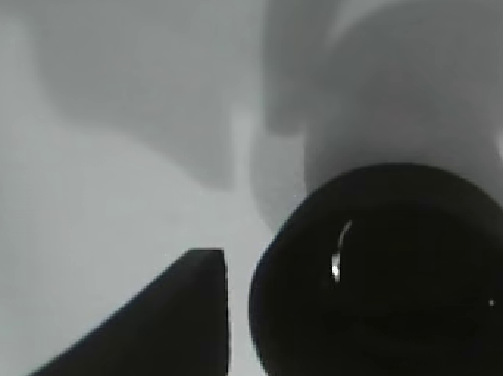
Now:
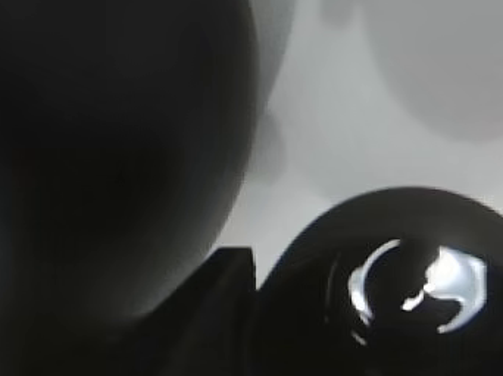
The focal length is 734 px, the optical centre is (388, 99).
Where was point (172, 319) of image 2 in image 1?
on the gripper
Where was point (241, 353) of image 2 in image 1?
on the gripper
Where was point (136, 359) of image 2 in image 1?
on the gripper
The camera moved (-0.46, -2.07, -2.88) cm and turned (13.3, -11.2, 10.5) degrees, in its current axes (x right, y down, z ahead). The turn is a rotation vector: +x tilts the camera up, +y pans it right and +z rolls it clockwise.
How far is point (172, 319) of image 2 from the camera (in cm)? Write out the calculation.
Same point in image 1: it moves with the camera, so can't triangulate
Depth by eye: about 9.2 cm
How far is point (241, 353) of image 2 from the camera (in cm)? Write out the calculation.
Same point in image 1: it moves with the camera, so can't triangulate
Depth by eye: about 11.0 cm
